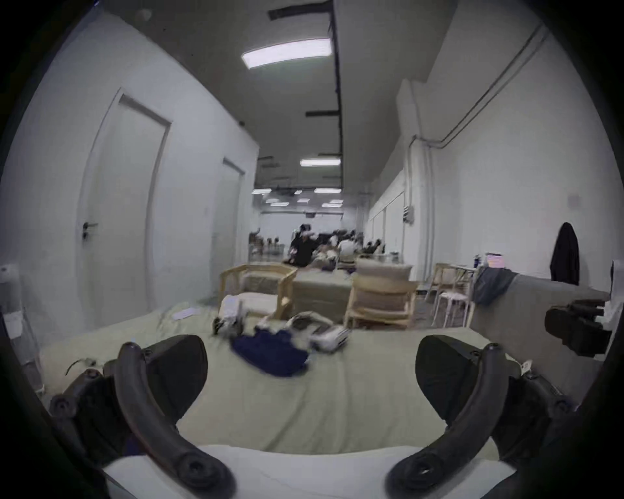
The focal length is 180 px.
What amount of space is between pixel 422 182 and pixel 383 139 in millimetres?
4199

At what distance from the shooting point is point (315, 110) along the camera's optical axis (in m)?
4.954

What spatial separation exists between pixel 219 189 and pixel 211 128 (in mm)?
998

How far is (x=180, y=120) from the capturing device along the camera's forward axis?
1.494 metres

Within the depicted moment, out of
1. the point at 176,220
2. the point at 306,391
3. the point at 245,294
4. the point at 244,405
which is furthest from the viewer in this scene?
the point at 176,220

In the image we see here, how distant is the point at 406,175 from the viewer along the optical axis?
3.888 m

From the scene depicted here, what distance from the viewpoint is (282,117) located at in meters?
5.288

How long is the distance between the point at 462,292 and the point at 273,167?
965.5 cm

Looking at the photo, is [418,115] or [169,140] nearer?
[169,140]

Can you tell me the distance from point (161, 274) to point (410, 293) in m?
2.531

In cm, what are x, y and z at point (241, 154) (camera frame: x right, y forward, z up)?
(-135.5, 307.1, 183.3)

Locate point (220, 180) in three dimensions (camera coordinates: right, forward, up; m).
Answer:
(-1.516, 2.671, 1.156)

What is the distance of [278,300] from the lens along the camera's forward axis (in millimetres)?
1204

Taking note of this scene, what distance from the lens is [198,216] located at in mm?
2236

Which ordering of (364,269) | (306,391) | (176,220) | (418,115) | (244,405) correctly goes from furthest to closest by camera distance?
(418,115), (176,220), (364,269), (306,391), (244,405)

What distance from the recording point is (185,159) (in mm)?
1796

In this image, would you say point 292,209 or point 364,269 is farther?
point 292,209

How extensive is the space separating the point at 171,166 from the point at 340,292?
2446mm

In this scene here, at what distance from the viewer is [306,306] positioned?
201.9 centimetres

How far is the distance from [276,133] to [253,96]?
89.05 inches

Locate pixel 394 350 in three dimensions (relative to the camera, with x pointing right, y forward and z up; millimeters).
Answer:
(370, 706, -452)

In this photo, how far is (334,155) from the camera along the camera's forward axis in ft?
26.509

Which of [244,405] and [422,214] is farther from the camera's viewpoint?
[422,214]
